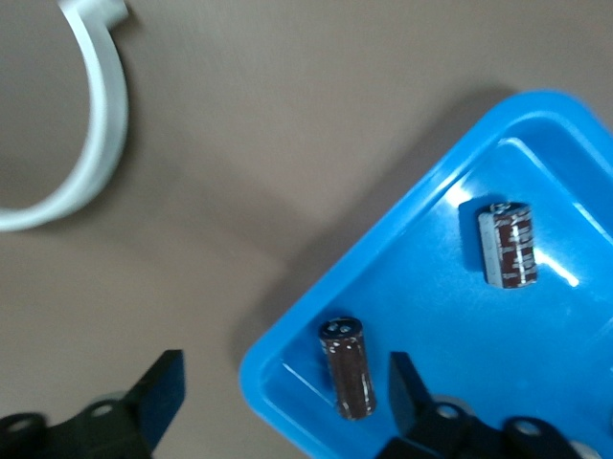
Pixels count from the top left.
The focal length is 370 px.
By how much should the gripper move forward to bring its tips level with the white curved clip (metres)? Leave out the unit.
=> 0.051
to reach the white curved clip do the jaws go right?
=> no
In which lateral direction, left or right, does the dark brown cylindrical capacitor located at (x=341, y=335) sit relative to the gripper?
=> right
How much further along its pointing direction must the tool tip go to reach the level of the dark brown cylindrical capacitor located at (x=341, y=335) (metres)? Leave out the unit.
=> 0.070
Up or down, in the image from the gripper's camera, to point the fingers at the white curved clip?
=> up
